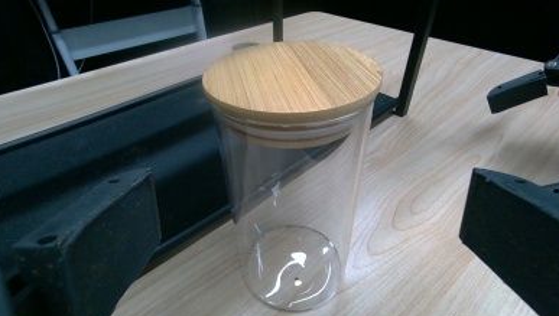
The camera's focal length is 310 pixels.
**From the camera, how far is pixel 223,192 (centimeters)? Leave out the unit.**
23.6

**please estimate depth for pixel 295,165
I need it in centimeters. Leave out the unit.**
11.3

**How much more distant than pixel 314,225 is pixel 46,100 (centimeters)? Leave out the unit.**
24.8

**At what distance from the camera does pixel 527,244 appear (centimeters)? Leave out the unit.**
7.1

**what is distance of pixel 3,33 to the camera
I need it in centimeters. Leave out the unit.**
149.7

**What is the depth value of pixel 191,179 (centimeters)? Leave out the unit.**
24.7

**How far does pixel 46,100 sit from pixel 295,165 (centimeters)? Leave out the unit.**
40.6

